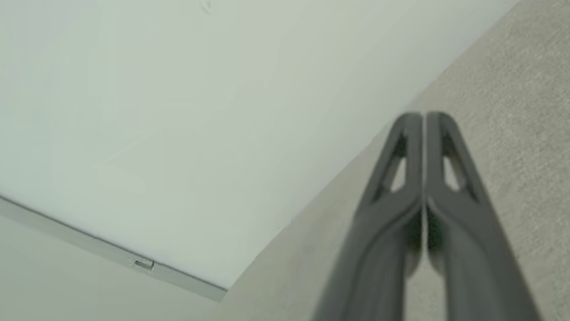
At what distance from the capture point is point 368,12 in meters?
0.66

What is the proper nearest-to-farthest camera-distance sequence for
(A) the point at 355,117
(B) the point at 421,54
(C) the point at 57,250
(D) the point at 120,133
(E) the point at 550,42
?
(E) the point at 550,42
(B) the point at 421,54
(A) the point at 355,117
(D) the point at 120,133
(C) the point at 57,250

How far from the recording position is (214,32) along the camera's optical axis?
0.76m

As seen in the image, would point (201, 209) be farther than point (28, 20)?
Yes

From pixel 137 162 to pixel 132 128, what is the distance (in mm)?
82

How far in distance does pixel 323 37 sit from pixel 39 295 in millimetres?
730

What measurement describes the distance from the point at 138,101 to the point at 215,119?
0.13 meters

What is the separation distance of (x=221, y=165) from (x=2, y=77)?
0.38 meters

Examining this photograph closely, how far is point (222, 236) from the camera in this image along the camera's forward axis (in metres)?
1.10

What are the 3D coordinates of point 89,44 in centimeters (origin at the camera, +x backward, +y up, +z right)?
(-83.7, 18.2, -29.3)

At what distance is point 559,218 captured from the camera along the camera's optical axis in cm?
23.7

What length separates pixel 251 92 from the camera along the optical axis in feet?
2.67

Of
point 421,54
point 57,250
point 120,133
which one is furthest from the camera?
point 57,250

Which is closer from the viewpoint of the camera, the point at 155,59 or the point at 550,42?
the point at 550,42

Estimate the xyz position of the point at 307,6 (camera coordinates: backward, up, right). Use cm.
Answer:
(-68.4, 21.4, 2.9)

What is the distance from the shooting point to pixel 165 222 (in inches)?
43.61

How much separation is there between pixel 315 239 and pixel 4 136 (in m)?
0.72

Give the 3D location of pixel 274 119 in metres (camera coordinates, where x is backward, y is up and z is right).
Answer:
(-0.841, 0.068, -0.016)

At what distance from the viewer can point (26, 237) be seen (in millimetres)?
1117

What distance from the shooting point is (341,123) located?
2.642 ft

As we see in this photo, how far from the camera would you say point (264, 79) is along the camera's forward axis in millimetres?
791

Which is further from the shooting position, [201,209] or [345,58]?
[201,209]

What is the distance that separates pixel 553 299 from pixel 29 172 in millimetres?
1059
